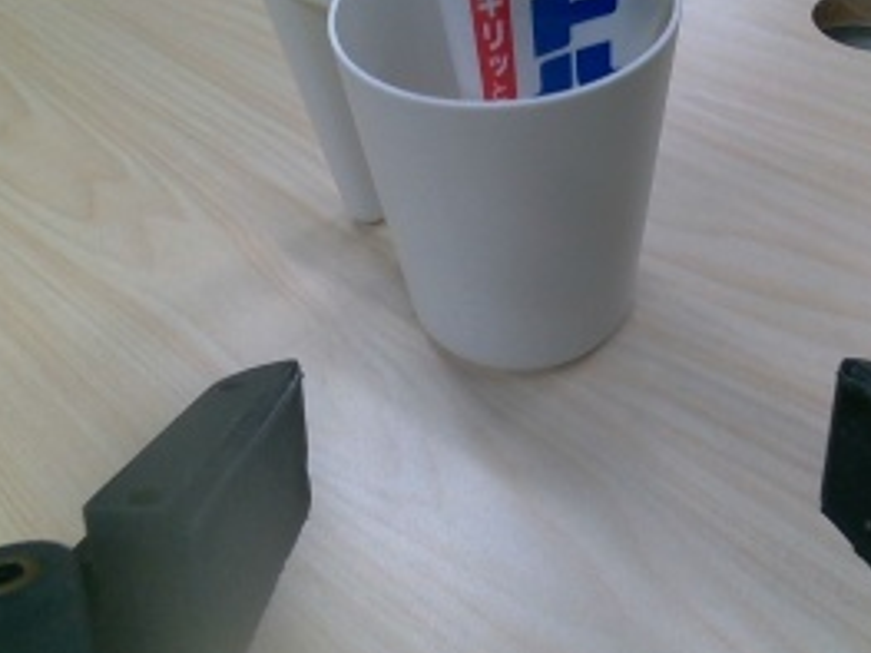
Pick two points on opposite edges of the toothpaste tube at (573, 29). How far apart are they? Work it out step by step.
Physical size ≈ 4.4 cm
Edges: (445, 29), (660, 29)
Size in the image = 660 - 445 = 215 px
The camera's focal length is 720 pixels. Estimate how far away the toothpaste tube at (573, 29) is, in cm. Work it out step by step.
Distance from the camera = focal length · physical size / size in the image = 720 · 4.4 / 215 = 14.7 cm
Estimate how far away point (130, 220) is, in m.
0.270
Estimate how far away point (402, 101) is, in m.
0.136
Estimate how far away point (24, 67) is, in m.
0.338
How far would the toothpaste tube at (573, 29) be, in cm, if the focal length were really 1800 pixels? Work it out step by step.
Distance from the camera = focal length · physical size / size in the image = 1800 · 4.4 / 215 = 36.8 cm
